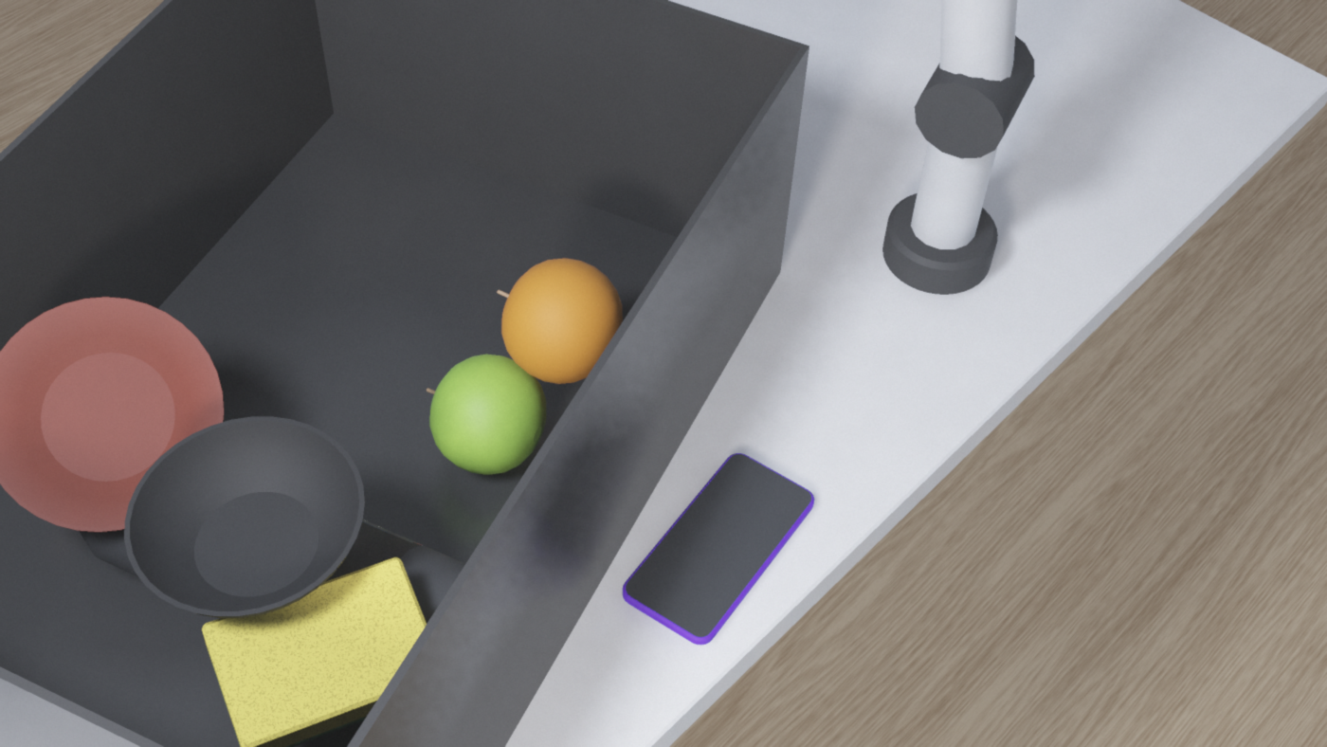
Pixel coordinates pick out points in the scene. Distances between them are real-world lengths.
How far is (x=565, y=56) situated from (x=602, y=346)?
0.794 feet

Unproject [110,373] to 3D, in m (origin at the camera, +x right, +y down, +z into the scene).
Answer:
(-0.339, 0.000, 0.994)

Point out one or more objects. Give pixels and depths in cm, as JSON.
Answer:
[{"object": "sponge", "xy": [316, 657], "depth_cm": 88.7}, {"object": "phone", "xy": [718, 548], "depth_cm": 106.9}]

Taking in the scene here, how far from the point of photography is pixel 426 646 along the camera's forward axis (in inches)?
30.78

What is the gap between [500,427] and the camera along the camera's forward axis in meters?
1.05

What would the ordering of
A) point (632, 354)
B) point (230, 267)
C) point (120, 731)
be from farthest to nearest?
point (230, 267) → point (632, 354) → point (120, 731)

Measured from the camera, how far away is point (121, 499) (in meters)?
0.98

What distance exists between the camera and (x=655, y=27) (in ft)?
3.64

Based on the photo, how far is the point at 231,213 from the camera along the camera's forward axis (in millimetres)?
1239

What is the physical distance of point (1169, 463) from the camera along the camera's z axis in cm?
226.1

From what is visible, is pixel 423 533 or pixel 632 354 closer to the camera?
pixel 632 354

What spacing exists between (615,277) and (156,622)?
416 millimetres

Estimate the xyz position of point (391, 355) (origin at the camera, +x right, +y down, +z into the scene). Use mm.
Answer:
(-196, -13, 1170)

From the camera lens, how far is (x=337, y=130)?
131.7 centimetres

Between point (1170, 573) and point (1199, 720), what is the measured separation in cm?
21.3

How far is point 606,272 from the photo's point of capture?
48.36 inches

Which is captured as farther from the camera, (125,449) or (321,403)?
(321,403)

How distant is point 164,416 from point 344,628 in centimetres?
19.8
